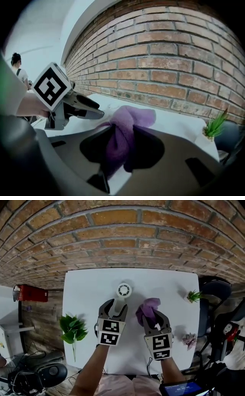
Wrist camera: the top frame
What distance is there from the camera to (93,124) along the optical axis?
0.199 meters

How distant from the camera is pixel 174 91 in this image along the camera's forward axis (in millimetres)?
198

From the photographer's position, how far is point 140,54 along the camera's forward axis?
0.223 metres

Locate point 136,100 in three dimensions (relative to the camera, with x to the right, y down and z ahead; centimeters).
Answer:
(7.7, 2.0, 32.3)

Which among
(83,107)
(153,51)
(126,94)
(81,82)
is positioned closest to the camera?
(83,107)

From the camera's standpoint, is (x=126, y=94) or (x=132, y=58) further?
(x=126, y=94)

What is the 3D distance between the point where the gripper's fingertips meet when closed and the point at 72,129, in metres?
0.209

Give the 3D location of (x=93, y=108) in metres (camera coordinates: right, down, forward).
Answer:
(-0.083, 0.033, 0.152)

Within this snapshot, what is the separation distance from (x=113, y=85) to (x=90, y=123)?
263mm

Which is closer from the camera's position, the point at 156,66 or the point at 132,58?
the point at 156,66

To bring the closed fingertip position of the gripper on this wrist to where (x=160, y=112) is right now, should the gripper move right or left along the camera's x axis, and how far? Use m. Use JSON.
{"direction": "right", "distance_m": 0.186}

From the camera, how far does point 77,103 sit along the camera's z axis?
112mm

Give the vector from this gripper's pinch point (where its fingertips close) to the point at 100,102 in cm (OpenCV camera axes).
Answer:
(-14.1, -1.7, 25.9)

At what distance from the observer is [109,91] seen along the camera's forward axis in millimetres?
418

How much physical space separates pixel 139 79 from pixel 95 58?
0.382 meters

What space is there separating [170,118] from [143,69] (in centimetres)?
25.0

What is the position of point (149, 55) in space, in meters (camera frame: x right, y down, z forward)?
(0.117, -0.181, 0.205)

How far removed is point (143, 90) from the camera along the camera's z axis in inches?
11.04

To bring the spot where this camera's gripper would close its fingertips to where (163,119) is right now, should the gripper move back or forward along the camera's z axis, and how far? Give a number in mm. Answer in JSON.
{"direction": "forward", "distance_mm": 91}

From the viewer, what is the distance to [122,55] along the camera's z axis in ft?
0.885

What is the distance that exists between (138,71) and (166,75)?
125 millimetres

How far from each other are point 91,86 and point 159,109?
1.942ft

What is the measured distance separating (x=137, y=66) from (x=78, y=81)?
0.917m

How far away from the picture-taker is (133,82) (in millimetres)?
293

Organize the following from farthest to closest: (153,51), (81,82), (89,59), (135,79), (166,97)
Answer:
(81,82), (89,59), (135,79), (166,97), (153,51)

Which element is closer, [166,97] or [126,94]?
[166,97]

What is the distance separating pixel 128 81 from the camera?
309 mm
